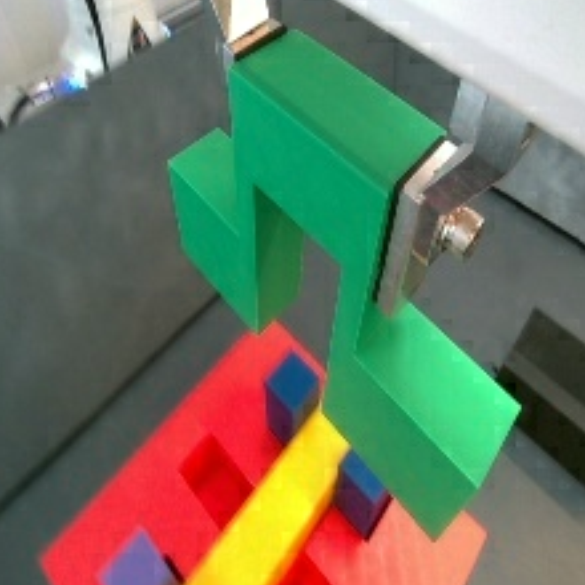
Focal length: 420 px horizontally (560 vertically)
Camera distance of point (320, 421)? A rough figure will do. 31 centimeters
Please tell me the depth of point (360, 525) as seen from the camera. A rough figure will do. 29 centimeters
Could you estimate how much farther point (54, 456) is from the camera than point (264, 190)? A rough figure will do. 23 centimeters
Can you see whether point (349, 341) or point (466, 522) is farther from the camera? point (466, 522)
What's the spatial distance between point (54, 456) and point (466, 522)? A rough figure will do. 37 centimeters
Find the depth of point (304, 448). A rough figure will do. 30 centimeters
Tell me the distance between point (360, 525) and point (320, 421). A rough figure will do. 6 centimeters
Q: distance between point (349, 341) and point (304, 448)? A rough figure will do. 17 centimeters
